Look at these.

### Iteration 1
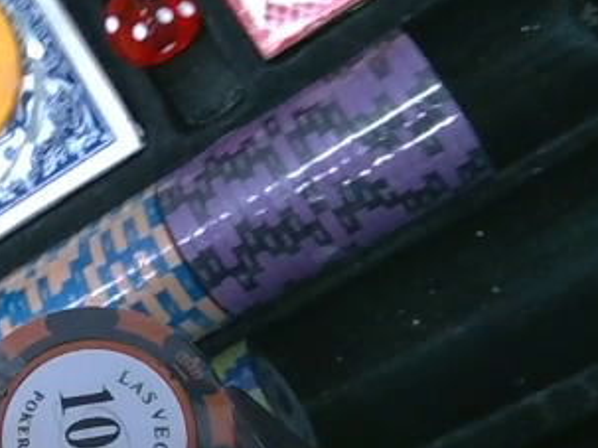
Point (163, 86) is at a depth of 231mm.
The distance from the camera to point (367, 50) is 201mm.
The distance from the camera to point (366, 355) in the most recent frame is 239mm.

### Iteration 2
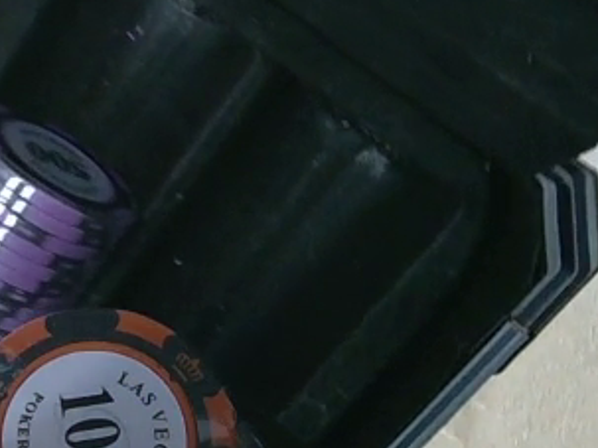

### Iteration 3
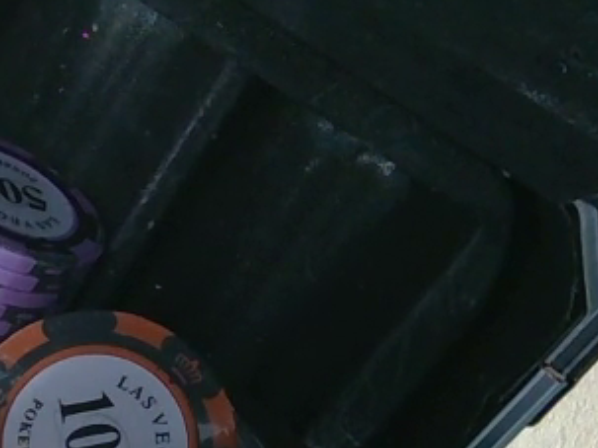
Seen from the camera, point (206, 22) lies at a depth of 122mm.
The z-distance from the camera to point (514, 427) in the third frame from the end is 210mm.
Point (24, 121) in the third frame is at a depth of 159mm.

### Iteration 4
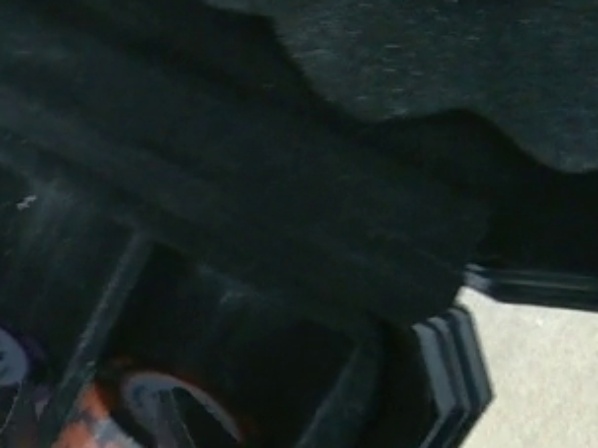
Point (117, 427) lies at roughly 160mm from the camera.

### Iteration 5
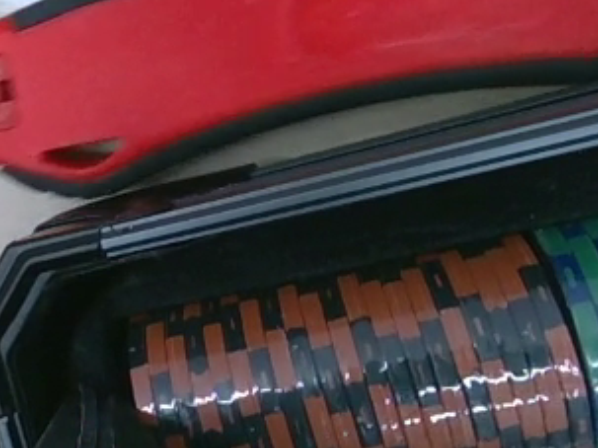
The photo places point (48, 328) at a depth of 138mm.
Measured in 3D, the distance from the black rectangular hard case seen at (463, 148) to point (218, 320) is 43mm.

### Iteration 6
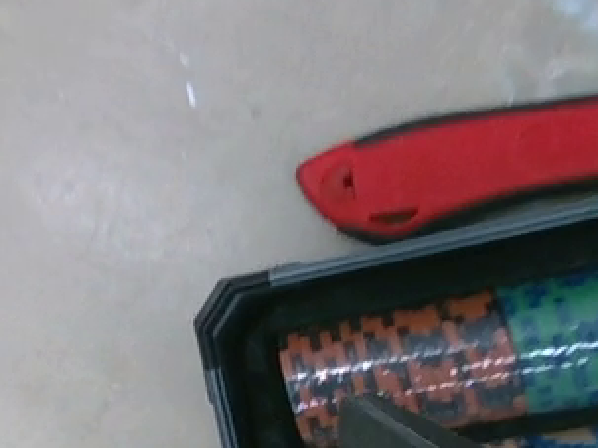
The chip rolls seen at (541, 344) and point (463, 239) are 37mm apart.
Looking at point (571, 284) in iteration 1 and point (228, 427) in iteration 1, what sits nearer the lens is point (228, 427) in iteration 1.
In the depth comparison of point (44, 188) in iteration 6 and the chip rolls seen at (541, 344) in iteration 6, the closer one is the chip rolls seen at (541, 344) in iteration 6.
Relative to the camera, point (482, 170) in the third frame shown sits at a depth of 131mm.
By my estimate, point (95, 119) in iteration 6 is 339mm from the camera.
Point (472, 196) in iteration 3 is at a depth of 134mm.
